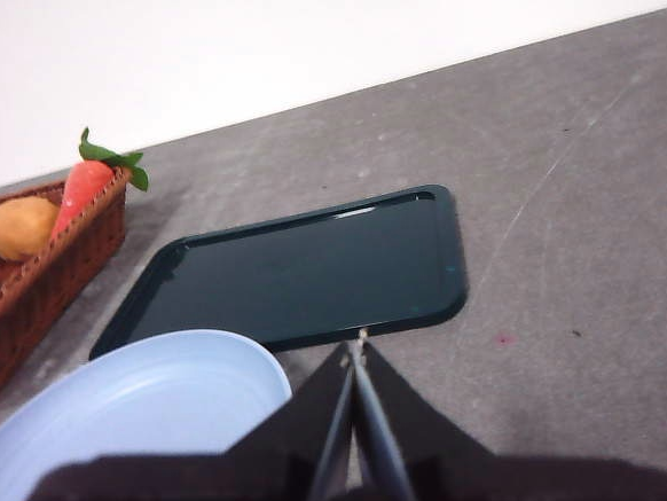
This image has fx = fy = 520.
So how far is pixel <346, 252> from the flat black tray at pixel <305, 269>?
3.4 centimeters.
Looking at this photo, is pixel <645, 305> farther from the camera than the flat black tray at pixel <305, 269>? (yes/no)
No.
How far is it from pixel <175, 93> over to pixel <602, 5>?
57.5 centimeters.
Does the camera see pixel <175, 93> from a shorter distance than pixel <602, 5>? (yes/no)
No.
How far away from the viewer does pixel <487, 263> sit?
33.7 centimeters.
